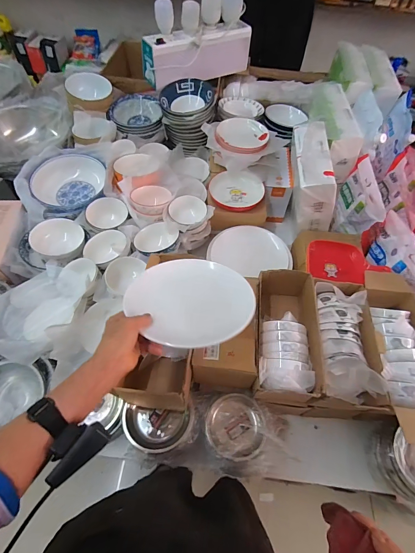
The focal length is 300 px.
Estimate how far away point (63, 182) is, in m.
0.96
